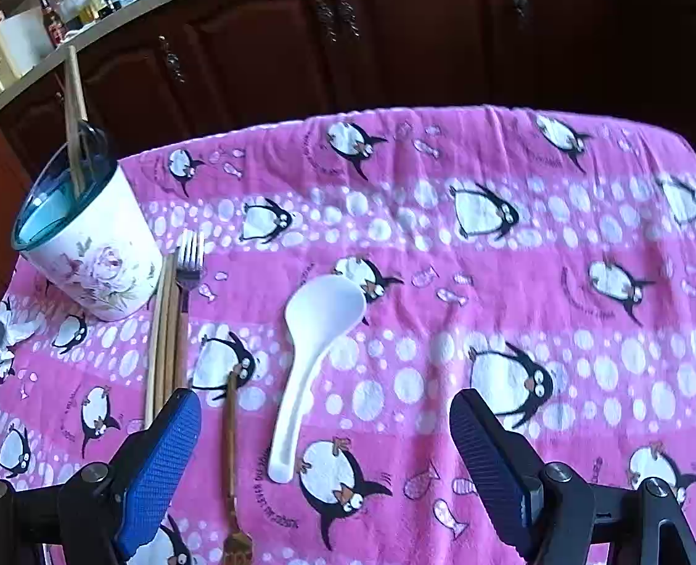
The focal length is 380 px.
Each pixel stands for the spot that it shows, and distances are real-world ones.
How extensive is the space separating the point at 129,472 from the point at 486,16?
952mm

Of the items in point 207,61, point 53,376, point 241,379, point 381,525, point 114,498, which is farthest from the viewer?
point 207,61

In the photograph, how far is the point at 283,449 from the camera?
0.646ft

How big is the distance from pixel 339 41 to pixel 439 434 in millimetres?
849

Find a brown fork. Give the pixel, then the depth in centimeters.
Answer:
(230, 453), 20.0 centimeters

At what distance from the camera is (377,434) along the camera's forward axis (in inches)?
7.72

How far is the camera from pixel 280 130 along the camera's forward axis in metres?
0.350

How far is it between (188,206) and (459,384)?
31.9 centimetres

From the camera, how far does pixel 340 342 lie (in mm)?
243

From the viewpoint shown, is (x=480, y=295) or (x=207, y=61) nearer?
(x=480, y=295)

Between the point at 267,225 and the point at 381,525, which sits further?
the point at 267,225

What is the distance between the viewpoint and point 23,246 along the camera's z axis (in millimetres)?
213

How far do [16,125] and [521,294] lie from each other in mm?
1469

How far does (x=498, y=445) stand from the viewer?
8.1 centimetres

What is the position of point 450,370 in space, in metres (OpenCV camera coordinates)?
(0.060, 0.051, 0.212)

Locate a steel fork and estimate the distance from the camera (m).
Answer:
(188, 258), 0.326 m

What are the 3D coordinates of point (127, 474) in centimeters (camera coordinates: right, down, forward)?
(-4.9, 4.3, 6.7)

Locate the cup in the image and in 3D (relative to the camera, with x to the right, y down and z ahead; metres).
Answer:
[95,246], at (-0.192, -0.030, 0.244)

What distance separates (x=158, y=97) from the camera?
33.22 inches

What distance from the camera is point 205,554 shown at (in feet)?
0.524
